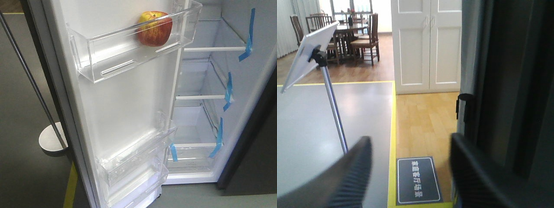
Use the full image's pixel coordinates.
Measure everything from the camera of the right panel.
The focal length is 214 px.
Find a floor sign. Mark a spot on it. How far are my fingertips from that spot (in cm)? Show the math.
Where the fingertips would meet: pixel (410, 149), depth ≈ 12.0 cm
Floor sign: pixel (418, 179), depth ≈ 156.1 cm
Ahead = object depth − fingertip depth = 156.1 − 12.0 = 144.1 cm
Right of the fingertips ≈ 6.5 cm
Down from the fingertips ≈ 57.7 cm
Distance = √(ahead² + right² + down²) = √(144.1² + 6.5² + 57.7²) = 155.4 cm
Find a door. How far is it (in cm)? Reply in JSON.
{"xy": [446, 52], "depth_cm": 280.0}
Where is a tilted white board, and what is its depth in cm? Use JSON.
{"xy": [307, 53], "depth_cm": 71.5}
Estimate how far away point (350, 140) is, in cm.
203.1
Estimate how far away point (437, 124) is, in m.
2.25
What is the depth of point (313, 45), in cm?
72.7
